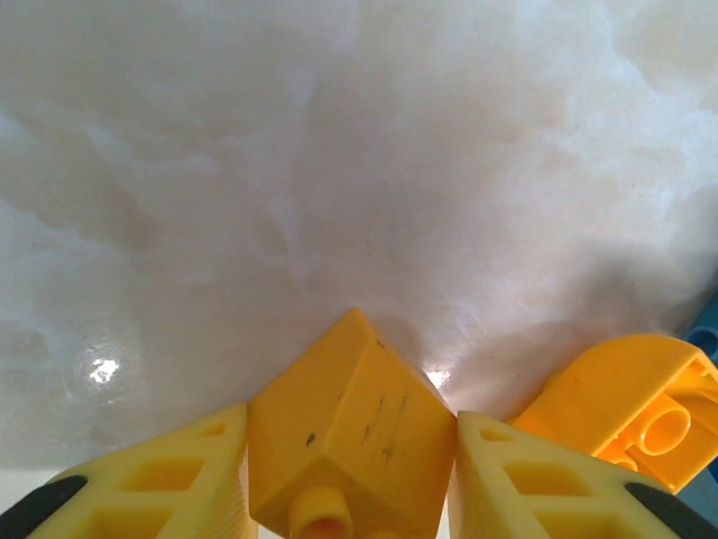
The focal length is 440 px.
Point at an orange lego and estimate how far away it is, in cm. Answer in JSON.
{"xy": [352, 438], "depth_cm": 7.4}
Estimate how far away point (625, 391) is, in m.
0.09
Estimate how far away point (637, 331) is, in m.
0.11
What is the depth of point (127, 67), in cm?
6.8
